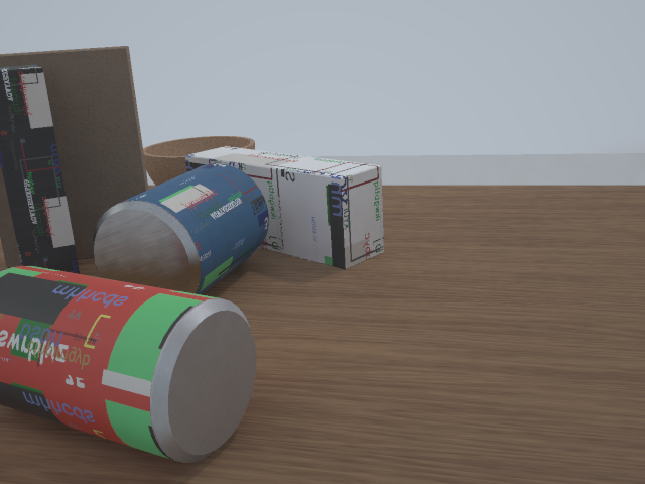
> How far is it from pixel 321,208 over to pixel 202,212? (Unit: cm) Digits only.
9.6
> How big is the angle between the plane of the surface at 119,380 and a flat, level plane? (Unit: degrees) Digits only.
68
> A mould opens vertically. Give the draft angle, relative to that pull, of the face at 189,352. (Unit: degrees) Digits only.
0
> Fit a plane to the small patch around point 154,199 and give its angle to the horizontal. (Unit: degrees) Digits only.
10
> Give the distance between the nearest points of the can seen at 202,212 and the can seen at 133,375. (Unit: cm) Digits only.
5.8
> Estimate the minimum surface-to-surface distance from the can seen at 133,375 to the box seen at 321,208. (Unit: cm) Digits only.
17.5
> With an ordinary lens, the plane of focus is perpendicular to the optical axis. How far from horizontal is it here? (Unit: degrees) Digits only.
72
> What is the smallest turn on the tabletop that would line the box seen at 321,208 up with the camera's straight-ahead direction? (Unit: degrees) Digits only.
47
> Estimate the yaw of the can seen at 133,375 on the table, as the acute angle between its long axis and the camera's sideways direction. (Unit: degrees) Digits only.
28
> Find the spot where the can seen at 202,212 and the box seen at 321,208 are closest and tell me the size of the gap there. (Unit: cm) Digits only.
1.7
